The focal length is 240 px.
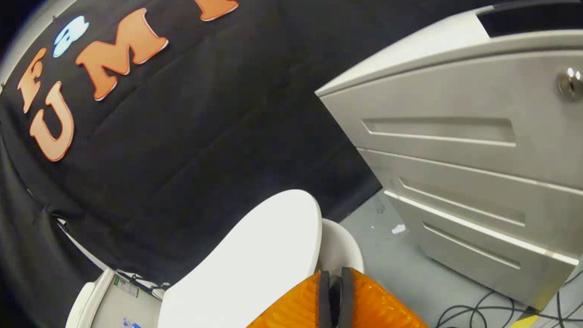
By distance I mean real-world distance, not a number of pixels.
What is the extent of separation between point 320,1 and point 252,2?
1.157 ft

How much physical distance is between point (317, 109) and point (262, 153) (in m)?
0.355

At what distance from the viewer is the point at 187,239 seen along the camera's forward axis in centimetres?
114.9

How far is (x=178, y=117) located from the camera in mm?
970

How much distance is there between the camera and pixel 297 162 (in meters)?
1.187

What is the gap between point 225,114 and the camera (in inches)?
40.62

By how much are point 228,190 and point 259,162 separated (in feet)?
0.701

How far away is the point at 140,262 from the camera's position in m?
1.125

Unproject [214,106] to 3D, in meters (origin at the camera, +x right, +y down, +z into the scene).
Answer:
(-0.346, -0.289, 1.007)

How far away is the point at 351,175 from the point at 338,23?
3.098ft

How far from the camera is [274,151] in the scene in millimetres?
1140

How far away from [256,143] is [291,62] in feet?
1.527

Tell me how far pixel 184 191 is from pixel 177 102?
0.463m

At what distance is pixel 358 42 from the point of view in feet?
3.529

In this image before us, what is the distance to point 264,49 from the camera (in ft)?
3.263

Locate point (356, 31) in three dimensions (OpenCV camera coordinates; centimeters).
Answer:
(30.2, -80.0, 105.5)

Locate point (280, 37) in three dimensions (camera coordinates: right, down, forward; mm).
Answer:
(-80, -679, 996)

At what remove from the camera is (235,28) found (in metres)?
0.927
